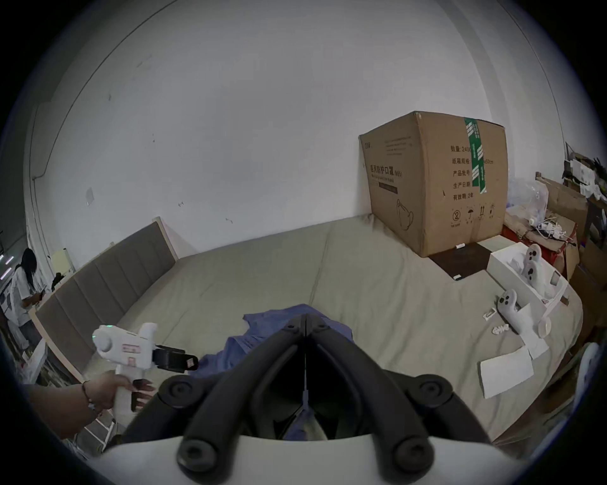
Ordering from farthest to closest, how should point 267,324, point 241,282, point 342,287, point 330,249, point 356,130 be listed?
point 356,130 → point 330,249 → point 241,282 → point 342,287 → point 267,324

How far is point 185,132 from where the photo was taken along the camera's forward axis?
864 mm

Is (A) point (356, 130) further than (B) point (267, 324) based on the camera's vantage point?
Yes

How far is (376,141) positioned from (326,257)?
596 millimetres

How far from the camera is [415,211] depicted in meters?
0.552

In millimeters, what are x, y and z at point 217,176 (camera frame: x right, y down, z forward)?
(-541, -422, 1001)

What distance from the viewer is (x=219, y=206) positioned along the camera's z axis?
3.551 feet

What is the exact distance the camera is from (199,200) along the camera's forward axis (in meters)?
1.060

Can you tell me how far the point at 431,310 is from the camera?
0.354m

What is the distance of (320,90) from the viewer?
2.602 feet

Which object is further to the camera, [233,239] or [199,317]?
[233,239]

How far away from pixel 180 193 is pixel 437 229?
1.455 metres

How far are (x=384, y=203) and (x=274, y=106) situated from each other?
82.7 cm

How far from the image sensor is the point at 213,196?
1053 mm

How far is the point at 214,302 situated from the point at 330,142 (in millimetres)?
1001

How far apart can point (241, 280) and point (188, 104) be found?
3.851 ft

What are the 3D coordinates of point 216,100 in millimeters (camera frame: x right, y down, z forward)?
(-538, -883, 793)

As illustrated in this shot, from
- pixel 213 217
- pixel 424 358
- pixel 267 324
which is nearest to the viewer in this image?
pixel 424 358

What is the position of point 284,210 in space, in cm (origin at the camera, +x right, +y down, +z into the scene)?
(-11.8, -20.3, 109.9)

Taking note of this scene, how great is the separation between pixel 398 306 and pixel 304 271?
361 mm

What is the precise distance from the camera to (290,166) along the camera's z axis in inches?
39.05

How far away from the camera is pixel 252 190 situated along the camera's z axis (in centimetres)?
104.6
